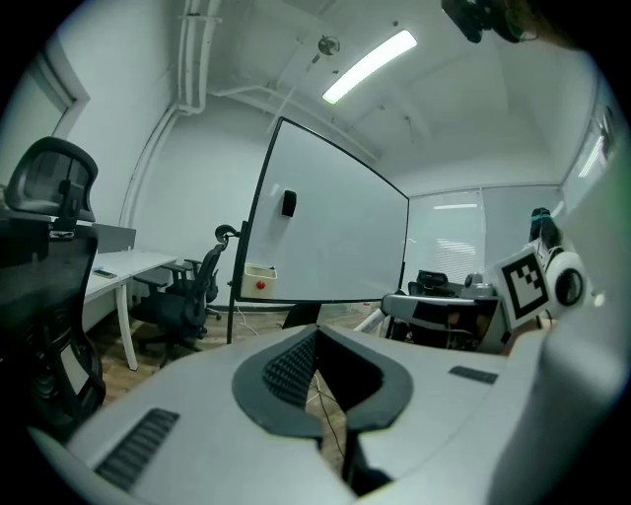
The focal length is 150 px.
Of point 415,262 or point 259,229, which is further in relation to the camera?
point 415,262

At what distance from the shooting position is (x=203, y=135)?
1541 millimetres

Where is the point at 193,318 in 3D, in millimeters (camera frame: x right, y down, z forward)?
(-915, 494, 882)

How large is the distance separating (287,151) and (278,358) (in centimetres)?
78.1

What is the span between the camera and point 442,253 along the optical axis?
1979 millimetres

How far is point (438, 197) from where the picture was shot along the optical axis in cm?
204.9

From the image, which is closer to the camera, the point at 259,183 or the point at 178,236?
the point at 259,183

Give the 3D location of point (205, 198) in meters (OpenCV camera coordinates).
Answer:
(-1.524, -0.747, 1.727)

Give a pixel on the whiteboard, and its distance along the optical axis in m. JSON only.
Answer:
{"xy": [335, 237], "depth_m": 0.782}

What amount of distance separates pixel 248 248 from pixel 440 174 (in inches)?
123.04

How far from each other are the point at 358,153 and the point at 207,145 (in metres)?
2.907

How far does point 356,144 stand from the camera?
2.617 m

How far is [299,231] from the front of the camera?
67.7 centimetres

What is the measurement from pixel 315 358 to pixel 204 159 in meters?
2.613

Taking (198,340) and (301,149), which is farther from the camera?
(198,340)

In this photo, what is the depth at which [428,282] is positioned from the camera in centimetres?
130.6

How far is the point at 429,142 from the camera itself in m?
2.057

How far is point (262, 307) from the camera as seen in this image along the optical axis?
2.366 meters
